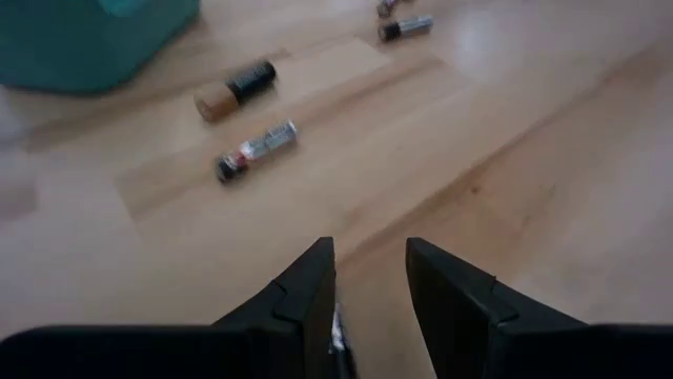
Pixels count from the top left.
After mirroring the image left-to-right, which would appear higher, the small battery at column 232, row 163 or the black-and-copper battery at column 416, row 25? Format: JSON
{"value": "the black-and-copper battery"}
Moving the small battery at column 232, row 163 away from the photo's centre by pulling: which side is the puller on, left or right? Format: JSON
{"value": "left"}
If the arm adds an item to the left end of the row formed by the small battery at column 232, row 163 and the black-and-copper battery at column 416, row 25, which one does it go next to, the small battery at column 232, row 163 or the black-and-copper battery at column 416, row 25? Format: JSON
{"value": "the small battery"}
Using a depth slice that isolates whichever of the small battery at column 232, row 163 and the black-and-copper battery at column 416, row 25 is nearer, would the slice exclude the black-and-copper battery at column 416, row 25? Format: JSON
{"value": "yes"}
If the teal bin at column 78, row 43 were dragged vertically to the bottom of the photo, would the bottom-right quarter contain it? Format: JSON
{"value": "no"}
